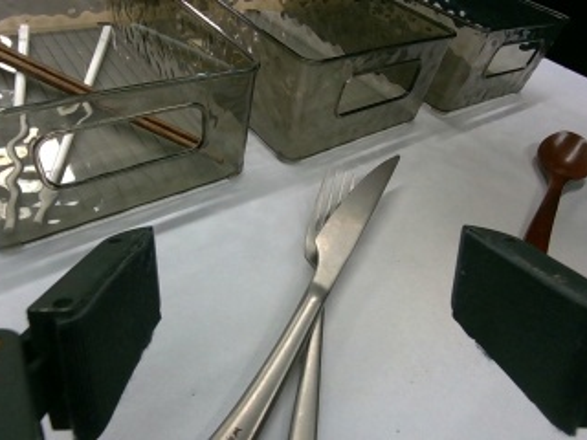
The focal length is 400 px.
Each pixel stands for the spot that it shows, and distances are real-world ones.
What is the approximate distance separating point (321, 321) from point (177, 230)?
96 mm

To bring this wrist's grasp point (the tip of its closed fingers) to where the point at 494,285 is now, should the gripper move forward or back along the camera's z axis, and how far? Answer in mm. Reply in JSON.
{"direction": "back", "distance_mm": 29}

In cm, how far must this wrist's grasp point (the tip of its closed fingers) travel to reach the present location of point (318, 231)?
12.4

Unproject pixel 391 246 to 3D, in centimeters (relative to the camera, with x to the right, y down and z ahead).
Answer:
(6.0, 1.6, 24.6)

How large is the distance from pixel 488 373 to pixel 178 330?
0.496 feet

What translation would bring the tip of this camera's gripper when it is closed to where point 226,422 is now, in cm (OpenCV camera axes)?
(-3.1, 7.3, 4.2)

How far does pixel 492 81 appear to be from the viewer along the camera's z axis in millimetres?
386

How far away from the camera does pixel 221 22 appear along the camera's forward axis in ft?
0.913

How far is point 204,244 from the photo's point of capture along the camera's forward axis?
22.0 cm

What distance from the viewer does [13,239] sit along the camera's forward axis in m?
0.190

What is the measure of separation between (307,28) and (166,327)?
0.377 meters

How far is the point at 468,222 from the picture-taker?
276 mm

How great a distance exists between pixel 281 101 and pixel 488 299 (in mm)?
204

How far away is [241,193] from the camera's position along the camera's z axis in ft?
0.835

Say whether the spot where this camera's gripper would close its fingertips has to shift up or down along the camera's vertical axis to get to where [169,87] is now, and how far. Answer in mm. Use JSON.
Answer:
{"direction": "up", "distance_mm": 71}

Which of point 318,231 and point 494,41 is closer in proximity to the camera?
point 318,231

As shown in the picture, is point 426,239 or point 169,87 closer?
point 169,87

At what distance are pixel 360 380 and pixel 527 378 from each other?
4.51 inches

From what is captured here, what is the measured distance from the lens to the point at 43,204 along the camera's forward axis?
188 millimetres

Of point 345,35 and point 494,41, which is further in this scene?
point 345,35

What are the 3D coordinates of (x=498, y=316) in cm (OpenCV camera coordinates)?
(4.2, 2.0, 8.4)

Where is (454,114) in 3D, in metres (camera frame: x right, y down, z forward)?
(0.151, -0.099, 0.382)

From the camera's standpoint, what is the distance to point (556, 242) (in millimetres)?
277

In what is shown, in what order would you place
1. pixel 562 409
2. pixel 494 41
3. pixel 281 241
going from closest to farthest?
pixel 562 409
pixel 281 241
pixel 494 41

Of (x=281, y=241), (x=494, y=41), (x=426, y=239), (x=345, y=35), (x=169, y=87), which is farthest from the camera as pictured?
(x=345, y=35)

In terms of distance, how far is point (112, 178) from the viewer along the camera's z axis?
0.203m
